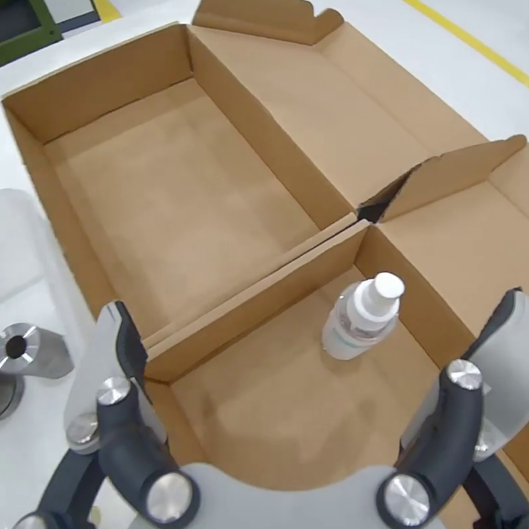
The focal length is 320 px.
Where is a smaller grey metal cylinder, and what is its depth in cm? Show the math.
Pixel: (23, 348)
Opposite edges: (30, 375), (36, 325)
Size in the image = √((36 - 30)² + (375 - 325)²) = 50 px
True size ≈ 3.9 cm
Distance = focal length · true size / size in the image = 320 · 3.9 / 50 = 25.0 cm
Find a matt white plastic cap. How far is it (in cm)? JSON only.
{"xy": [385, 290], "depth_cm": 15.8}
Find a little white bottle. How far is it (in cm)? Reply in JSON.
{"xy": [364, 314], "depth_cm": 17.9}
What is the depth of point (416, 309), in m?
0.266
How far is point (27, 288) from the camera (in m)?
0.300
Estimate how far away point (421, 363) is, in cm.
28.1
